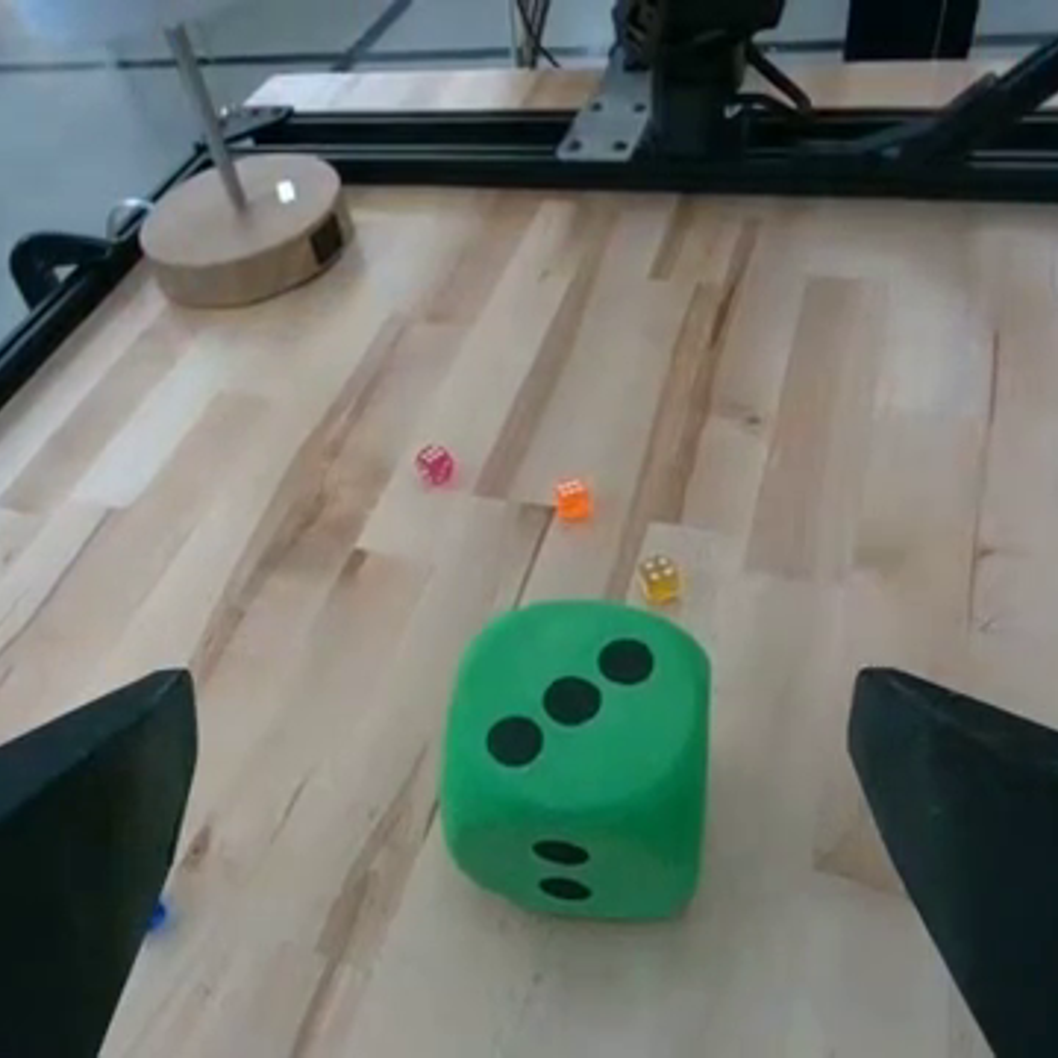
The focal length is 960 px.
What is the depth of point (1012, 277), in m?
0.50
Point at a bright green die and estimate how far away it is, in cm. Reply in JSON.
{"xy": [574, 765], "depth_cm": 27.2}
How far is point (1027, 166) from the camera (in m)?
0.53
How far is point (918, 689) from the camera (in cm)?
9.8
